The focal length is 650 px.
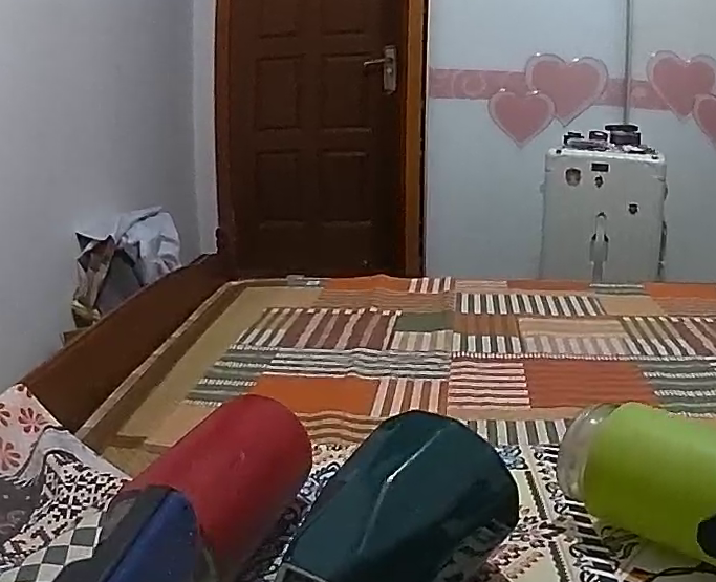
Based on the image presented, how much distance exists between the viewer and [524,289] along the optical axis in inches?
53.27

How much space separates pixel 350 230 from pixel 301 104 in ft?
1.99

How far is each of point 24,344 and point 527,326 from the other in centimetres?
130.4

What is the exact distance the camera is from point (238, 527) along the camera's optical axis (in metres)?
0.25

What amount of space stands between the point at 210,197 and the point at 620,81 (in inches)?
73.13

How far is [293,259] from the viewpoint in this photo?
297.4 cm

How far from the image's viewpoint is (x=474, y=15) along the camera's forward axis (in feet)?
6.67

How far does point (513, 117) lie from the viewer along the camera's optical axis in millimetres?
2110

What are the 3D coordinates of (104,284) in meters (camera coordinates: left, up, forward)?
(0.769, 0.022, 1.841)

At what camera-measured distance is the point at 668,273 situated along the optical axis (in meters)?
2.15

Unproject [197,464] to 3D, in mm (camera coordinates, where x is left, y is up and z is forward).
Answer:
(70, -73, 264)

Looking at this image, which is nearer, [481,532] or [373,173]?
[481,532]

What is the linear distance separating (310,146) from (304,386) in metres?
2.05

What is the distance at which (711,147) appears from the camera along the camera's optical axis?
2007mm

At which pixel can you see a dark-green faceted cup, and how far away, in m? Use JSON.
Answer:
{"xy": [398, 539], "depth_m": 0.212}

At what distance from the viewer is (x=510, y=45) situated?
80.45 inches

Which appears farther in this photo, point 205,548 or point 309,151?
point 309,151

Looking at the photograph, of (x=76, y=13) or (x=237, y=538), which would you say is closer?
(x=237, y=538)
